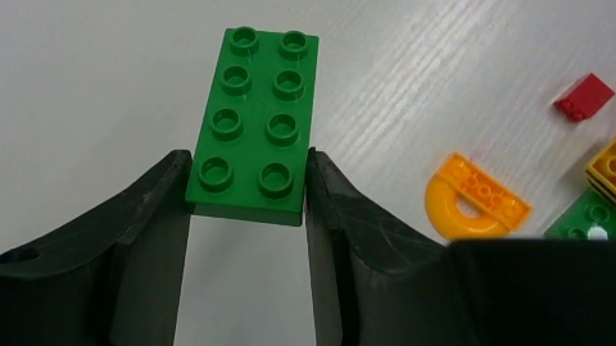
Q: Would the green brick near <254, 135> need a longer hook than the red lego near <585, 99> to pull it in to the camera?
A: no
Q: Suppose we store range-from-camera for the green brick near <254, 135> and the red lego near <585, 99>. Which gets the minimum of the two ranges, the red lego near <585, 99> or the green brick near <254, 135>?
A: the green brick
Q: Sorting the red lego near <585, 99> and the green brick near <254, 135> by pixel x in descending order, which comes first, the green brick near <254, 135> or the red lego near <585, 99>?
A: the red lego
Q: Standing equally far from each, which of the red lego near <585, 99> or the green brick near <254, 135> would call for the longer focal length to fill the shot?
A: the red lego
